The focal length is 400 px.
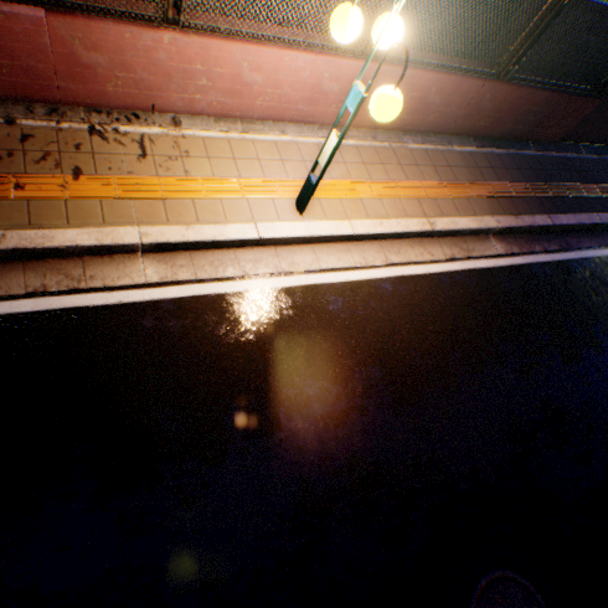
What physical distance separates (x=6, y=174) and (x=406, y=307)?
4913mm

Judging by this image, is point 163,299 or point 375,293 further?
point 375,293

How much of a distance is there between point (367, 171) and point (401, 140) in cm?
118

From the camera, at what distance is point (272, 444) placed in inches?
154

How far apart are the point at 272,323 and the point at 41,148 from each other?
322cm

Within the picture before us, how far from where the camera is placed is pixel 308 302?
16.2 ft

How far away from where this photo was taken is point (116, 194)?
441cm

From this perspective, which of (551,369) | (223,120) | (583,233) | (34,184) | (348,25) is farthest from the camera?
(583,233)

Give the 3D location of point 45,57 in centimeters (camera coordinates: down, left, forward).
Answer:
(-258, 273, 420)

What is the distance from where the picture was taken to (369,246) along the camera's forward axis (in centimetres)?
577

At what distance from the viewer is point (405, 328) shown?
5309mm

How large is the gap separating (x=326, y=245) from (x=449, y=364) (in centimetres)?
225

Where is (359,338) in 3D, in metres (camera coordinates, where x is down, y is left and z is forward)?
(0.44, -0.67, 4.96)

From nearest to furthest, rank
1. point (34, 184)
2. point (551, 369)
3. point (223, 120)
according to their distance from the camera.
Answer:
point (34, 184) → point (223, 120) → point (551, 369)

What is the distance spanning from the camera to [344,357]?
474cm

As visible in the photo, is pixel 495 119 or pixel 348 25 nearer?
pixel 348 25

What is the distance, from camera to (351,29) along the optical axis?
3.67 metres

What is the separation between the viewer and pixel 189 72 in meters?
4.88

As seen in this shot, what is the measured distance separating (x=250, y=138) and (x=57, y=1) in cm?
248

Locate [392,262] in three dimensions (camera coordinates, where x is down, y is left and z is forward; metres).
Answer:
(-0.56, -1.24, 5.80)

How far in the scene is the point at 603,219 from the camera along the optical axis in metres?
8.16

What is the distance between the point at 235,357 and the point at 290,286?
48.6 inches

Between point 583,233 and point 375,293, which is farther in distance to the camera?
point 583,233
